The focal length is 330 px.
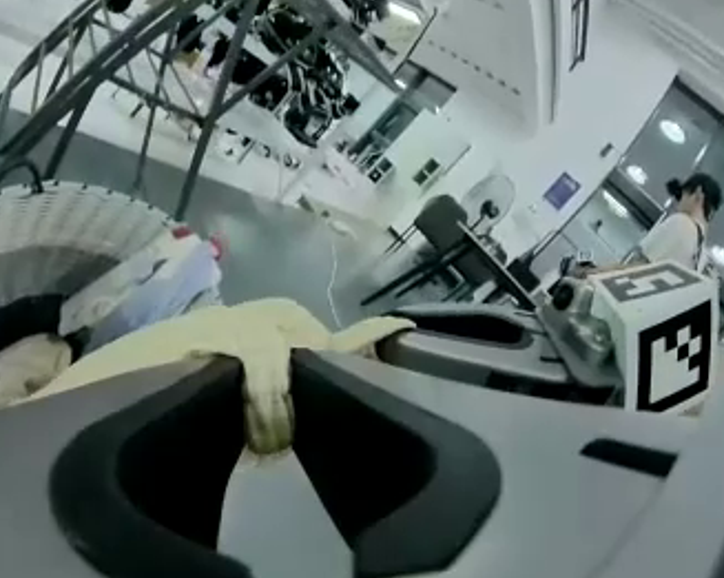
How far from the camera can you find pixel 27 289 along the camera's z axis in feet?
1.409

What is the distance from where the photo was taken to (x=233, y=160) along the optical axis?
230.2cm

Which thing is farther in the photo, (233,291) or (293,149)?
(293,149)

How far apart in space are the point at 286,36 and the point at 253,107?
71.2cm

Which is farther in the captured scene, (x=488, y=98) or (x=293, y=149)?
(x=488, y=98)

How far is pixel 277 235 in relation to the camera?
1811mm

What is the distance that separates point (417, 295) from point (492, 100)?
3.357 metres

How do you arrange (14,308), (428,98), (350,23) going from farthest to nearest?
(428,98)
(350,23)
(14,308)

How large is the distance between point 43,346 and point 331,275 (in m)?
1.597

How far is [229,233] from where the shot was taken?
1.437m

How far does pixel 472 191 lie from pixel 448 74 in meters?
2.016

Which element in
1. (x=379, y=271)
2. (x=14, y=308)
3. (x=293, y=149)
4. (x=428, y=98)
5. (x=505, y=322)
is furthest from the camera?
(x=428, y=98)

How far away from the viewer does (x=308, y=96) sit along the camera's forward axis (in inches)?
58.60

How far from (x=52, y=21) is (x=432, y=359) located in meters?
1.662

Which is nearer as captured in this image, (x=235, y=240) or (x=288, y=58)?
(x=288, y=58)

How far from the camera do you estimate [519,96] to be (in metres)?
4.264

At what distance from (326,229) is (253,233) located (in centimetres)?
98.2

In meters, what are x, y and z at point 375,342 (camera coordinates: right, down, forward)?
(0.008, 0.030, 0.202)

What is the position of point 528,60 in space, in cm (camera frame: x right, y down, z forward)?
(181.7, -209.6, 285.5)

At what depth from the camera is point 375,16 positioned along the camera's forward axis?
1.414 metres

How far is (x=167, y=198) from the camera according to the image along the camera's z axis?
3.947 feet

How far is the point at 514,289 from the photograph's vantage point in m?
1.793

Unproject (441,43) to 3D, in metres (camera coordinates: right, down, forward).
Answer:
(1.458, -3.587, 4.339)
